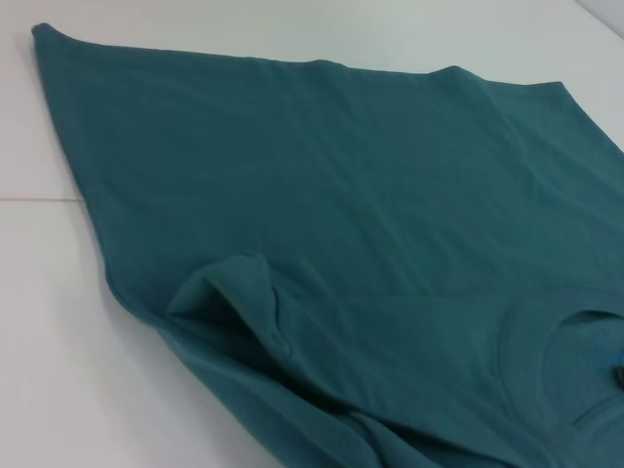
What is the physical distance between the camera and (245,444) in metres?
0.240

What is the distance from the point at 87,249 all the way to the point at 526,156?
1.244 ft

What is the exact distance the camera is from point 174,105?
389 mm

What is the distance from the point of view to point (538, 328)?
352mm

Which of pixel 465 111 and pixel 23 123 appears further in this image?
pixel 465 111

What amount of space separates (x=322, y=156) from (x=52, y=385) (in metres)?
0.235

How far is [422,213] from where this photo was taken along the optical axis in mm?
398

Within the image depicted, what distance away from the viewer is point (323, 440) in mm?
245

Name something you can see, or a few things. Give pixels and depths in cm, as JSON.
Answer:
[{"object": "small puckered tuck", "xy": [239, 292], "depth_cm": 28.3}]

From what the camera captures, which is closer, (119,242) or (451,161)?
(119,242)

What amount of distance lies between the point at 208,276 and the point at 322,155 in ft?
0.515

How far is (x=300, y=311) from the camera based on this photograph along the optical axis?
29.6cm

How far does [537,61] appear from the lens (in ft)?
2.345

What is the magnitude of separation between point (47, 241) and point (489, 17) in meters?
0.679

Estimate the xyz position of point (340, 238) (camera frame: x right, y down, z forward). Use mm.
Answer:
(21, 0, 349)

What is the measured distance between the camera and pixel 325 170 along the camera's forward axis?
1.296ft

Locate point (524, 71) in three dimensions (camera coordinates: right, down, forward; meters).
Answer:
(0.245, -0.187, 0.672)
